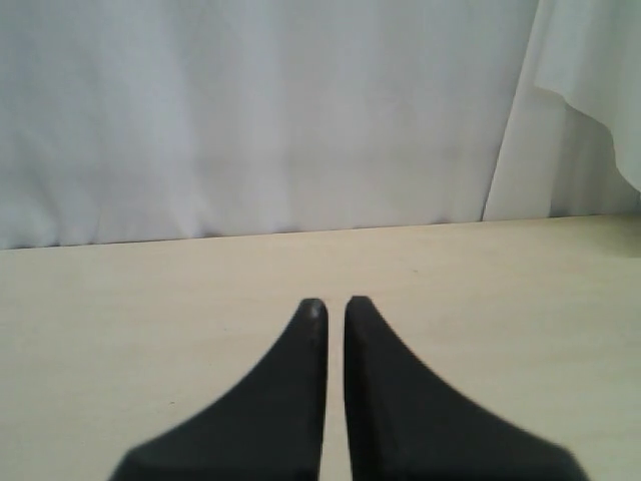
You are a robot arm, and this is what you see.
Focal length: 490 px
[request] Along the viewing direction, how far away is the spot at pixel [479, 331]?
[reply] 50.7 centimeters.
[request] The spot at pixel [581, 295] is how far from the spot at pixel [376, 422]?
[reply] 58.2 centimeters.
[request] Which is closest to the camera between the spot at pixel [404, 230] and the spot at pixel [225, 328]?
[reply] The spot at pixel [225, 328].
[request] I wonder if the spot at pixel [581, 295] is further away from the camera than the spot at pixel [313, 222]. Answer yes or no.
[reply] No.
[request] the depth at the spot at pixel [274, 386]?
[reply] 7.6 centimeters.
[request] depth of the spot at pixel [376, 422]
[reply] 6.5 centimeters.
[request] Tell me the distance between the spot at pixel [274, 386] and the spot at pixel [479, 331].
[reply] 47.1 centimeters.
